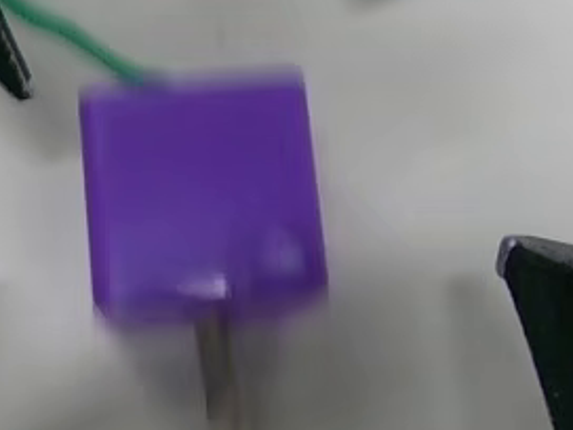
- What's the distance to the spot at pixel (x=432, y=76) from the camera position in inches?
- 5.0 in.
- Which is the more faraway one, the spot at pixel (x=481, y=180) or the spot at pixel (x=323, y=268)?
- The spot at pixel (x=481, y=180).
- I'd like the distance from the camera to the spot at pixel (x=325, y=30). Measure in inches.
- 5.1 in.
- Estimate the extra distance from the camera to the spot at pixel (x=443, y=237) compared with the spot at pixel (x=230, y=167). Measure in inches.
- 1.0 in.
